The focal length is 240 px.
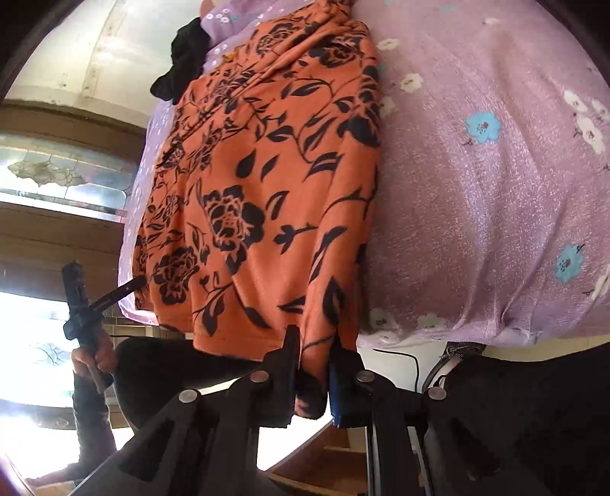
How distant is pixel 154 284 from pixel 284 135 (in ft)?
0.723

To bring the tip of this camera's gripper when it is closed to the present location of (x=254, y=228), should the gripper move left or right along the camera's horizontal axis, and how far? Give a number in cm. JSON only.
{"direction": "left", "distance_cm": 3.9}

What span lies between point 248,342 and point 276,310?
0.042m

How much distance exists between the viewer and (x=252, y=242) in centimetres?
15.5

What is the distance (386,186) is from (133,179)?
1.366 meters

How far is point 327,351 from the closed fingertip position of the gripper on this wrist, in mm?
33

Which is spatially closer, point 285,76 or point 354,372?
point 354,372

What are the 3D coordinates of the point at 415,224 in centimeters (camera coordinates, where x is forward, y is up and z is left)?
(10.8, 2.2, -5.3)

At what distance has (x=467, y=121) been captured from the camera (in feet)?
0.286

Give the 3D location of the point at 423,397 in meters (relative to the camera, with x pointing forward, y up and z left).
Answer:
(0.063, -0.044, -0.038)

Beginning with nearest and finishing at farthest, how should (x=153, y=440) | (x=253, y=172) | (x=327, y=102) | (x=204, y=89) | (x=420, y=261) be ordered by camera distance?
(x=153, y=440) → (x=420, y=261) → (x=327, y=102) → (x=253, y=172) → (x=204, y=89)

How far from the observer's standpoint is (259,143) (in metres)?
0.177

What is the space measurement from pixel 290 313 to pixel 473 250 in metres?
0.107

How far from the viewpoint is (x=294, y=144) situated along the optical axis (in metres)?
0.152

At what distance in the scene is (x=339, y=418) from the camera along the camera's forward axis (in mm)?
66

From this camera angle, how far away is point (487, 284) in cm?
9.4

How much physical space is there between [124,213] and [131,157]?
0.339 m

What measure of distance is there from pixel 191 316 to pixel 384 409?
212mm

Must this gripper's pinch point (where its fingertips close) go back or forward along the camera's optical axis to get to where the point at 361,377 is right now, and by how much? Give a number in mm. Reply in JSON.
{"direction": "back", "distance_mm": 51}

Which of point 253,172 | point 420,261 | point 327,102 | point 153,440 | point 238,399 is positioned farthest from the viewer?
point 253,172

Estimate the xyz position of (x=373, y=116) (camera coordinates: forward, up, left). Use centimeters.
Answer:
(11.5, 9.1, -3.8)

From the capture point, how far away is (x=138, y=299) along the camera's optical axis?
33.4 cm

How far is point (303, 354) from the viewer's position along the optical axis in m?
0.099

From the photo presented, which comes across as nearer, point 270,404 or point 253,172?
point 270,404

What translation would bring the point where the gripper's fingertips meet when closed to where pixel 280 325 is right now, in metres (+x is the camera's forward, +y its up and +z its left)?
(0.012, 0.001, 0.019)

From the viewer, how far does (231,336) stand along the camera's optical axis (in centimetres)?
16.0

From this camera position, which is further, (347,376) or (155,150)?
(155,150)
